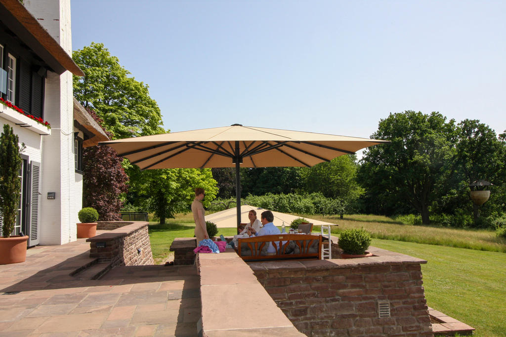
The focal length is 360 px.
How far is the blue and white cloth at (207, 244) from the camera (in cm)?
562.5
